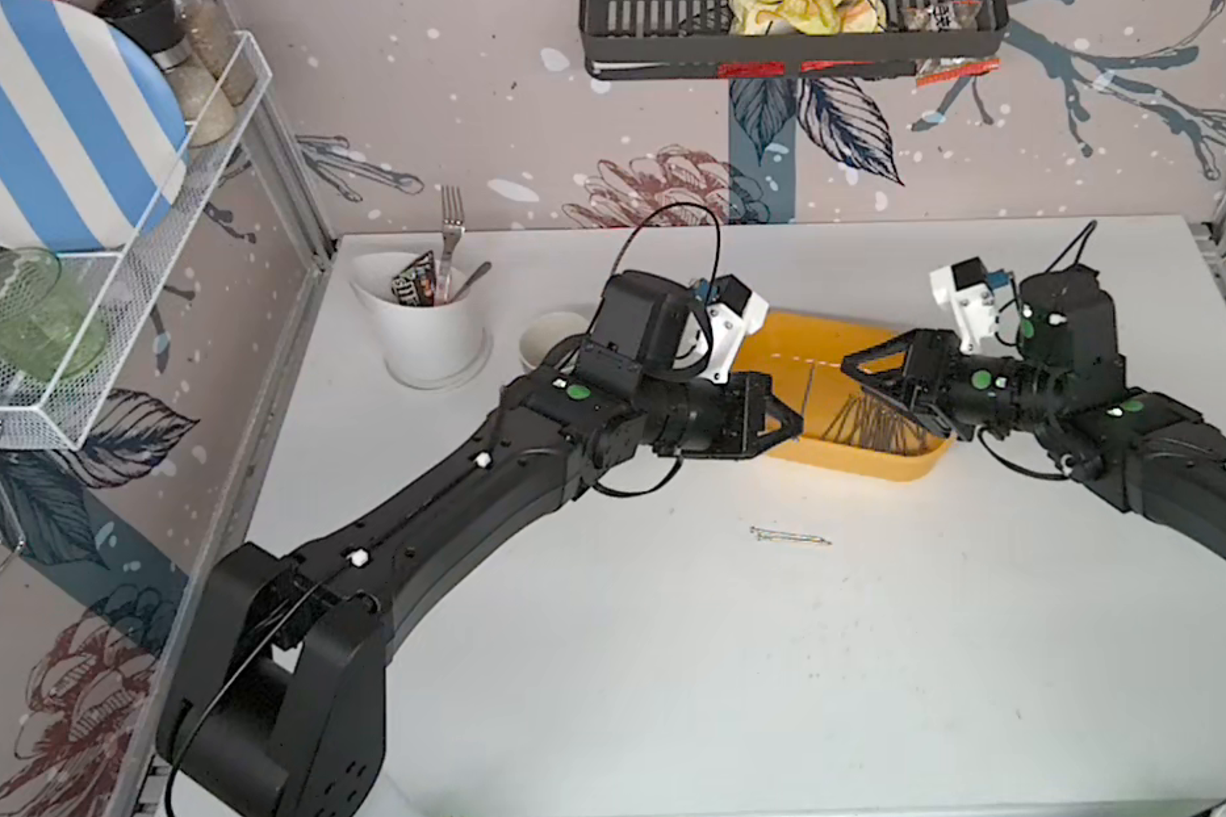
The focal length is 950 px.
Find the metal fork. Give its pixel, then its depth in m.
(448, 200), 1.073 m
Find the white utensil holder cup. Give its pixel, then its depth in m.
(427, 342), 1.021 m
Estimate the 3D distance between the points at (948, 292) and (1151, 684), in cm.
41.7
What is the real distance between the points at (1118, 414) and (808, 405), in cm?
26.7
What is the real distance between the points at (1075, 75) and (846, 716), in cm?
76.8
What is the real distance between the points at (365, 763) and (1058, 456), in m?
0.479
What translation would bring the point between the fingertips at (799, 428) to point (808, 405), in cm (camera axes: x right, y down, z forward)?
1.0, -1.9, 1.9
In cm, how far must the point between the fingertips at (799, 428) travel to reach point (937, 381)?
13.5
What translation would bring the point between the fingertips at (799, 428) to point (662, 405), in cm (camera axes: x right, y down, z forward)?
-11.0, -3.1, -11.3
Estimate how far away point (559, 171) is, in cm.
122.4
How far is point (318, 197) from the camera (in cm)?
123.7
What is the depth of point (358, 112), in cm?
114.1
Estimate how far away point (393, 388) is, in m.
1.089
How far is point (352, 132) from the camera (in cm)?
117.0
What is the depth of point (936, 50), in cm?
91.0
